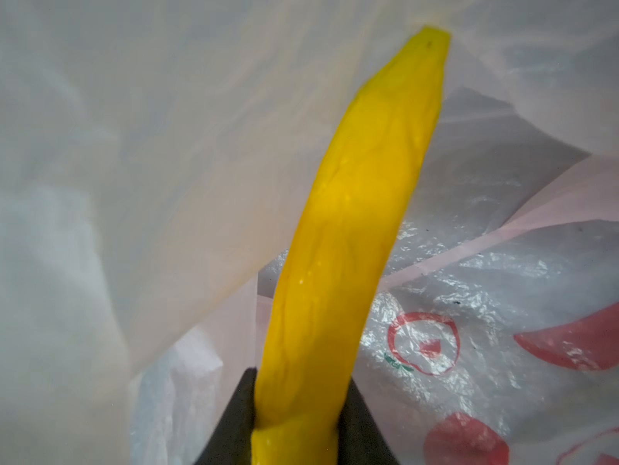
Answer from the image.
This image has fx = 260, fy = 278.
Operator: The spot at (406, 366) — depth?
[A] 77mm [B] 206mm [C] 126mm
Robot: B
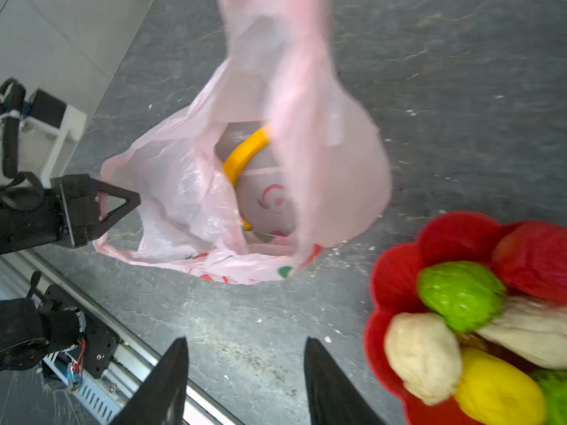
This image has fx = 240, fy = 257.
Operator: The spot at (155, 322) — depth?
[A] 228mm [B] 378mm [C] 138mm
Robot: B
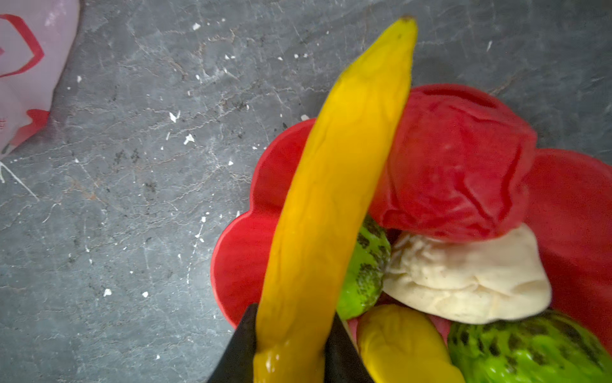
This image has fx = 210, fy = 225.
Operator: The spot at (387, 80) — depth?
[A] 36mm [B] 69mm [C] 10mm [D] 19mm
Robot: B
